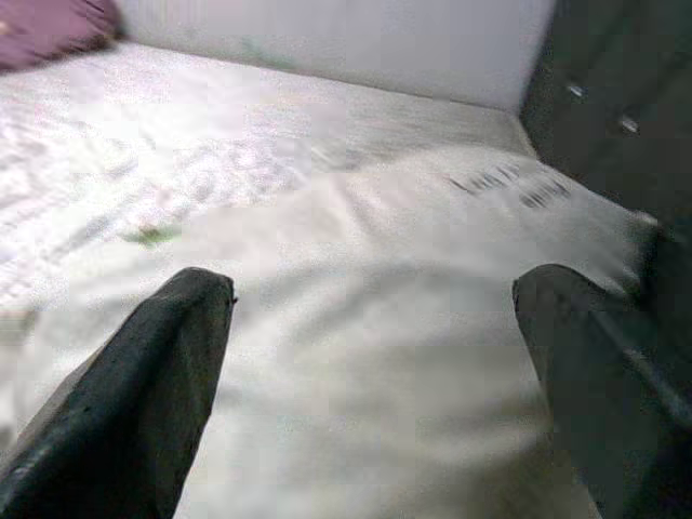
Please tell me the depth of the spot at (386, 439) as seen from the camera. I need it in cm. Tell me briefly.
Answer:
The camera is 20.3 cm from the spot at (386, 439).
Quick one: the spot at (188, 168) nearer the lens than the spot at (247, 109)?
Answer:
Yes
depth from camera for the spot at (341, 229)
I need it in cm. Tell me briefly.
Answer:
29.6 cm or so.
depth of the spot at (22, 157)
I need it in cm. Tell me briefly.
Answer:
About 65.5 cm.
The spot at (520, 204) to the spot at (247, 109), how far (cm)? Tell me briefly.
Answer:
Around 73.1 cm, point to point.
